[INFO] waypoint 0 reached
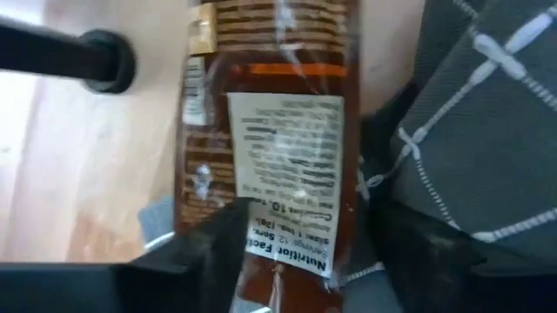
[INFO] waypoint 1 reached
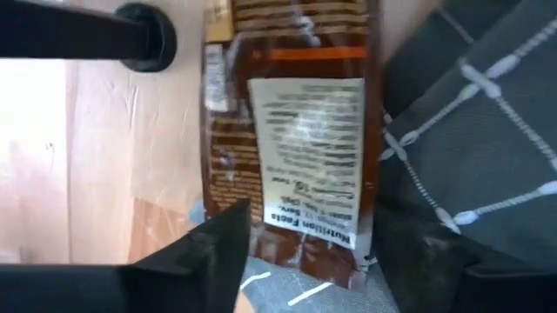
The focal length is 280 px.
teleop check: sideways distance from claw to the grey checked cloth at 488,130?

Around 0.044 meters right.

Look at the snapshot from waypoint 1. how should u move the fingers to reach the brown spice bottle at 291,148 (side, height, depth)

Shift 0.006 meters left, 0.028 meters up and 0.011 meters back.

